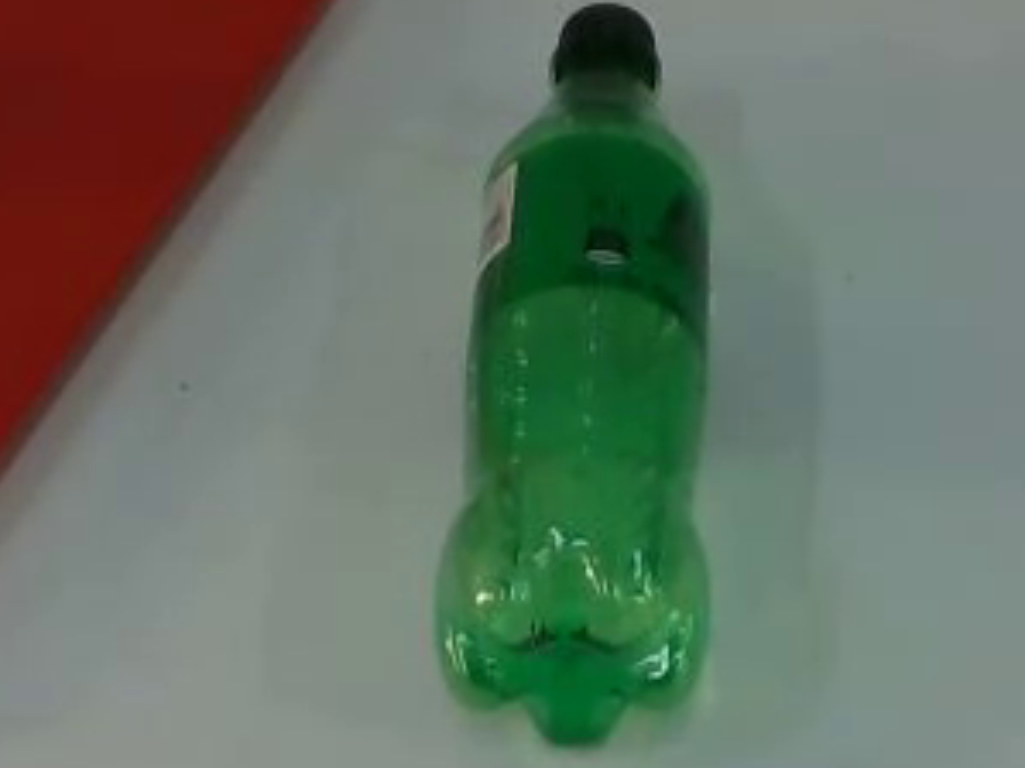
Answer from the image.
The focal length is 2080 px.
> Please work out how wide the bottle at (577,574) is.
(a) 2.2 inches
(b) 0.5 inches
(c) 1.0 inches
a
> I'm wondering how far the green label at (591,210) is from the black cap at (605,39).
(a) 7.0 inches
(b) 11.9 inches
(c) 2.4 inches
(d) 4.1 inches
d
